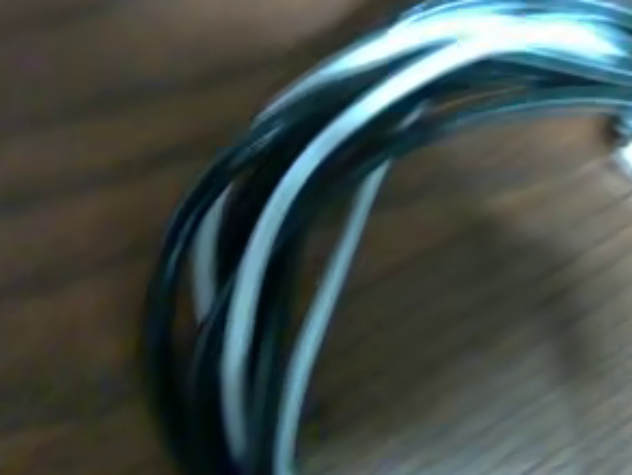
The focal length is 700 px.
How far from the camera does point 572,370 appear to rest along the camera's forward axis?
0.439 ft

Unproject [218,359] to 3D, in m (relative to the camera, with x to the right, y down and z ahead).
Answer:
(-0.015, 0.020, 0.118)

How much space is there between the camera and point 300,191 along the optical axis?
4.73 inches

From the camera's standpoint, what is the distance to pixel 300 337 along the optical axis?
0.124 m

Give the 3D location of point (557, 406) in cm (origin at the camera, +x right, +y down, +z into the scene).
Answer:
(4.8, 3.4, 13.3)

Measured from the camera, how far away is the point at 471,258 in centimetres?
13.4

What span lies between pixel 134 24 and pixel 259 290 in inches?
2.02

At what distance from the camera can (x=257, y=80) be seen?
13.3 centimetres

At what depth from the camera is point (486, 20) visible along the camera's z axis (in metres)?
0.125

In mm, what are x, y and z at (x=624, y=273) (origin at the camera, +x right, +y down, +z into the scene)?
(64, 7, 138)

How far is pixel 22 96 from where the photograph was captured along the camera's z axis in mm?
128

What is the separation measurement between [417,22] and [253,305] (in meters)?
0.056

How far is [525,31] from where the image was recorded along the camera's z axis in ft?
0.413

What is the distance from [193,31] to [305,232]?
4.0 centimetres

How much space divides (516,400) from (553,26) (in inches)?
2.81

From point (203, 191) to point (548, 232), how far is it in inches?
2.61

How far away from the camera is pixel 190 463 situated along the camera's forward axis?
121 mm

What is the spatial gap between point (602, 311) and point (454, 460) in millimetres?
43
